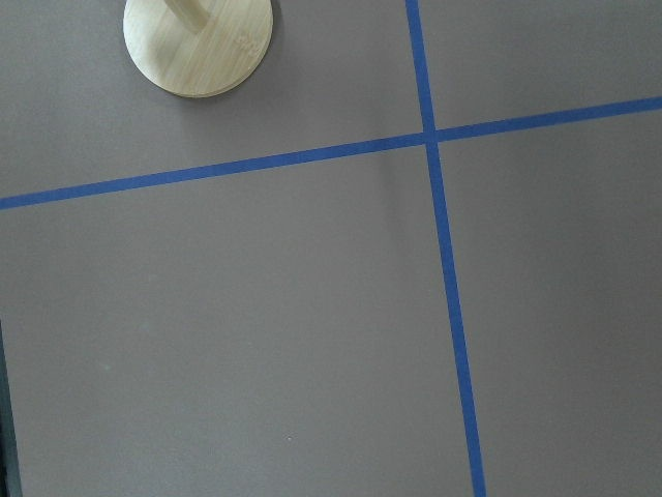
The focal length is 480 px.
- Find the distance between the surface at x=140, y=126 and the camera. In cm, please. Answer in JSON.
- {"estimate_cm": 41.6}
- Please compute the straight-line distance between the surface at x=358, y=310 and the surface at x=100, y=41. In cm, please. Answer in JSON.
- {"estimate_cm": 32.3}
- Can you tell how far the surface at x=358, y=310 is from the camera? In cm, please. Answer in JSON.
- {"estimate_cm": 40.0}
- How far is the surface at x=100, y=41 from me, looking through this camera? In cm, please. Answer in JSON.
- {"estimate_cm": 41.9}
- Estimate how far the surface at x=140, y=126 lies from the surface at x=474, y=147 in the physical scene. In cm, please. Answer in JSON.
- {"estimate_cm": 28.4}
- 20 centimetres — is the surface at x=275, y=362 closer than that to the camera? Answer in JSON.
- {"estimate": false}
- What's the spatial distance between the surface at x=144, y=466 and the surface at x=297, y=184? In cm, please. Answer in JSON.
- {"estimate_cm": 27.7}
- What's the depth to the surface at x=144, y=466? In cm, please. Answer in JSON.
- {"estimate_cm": 41.6}
